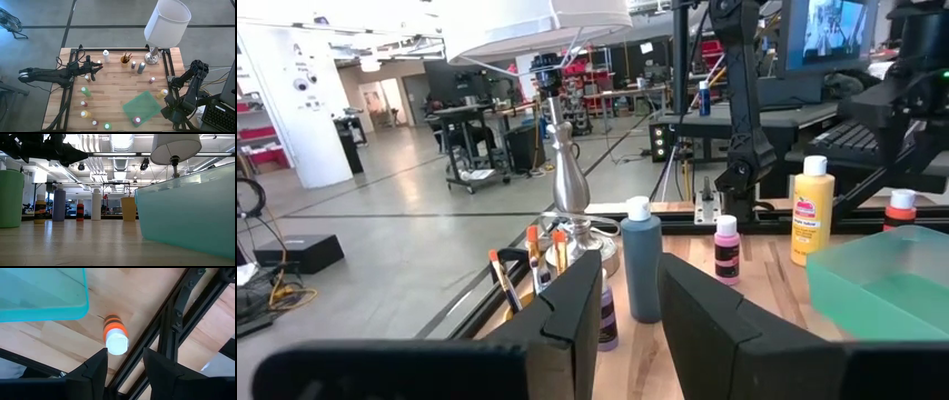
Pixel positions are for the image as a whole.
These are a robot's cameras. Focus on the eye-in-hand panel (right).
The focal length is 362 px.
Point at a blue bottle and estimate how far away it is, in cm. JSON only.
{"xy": [642, 267], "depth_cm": 43.9}
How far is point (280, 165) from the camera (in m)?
5.544
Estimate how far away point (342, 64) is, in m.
5.352
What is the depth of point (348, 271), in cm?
266.9
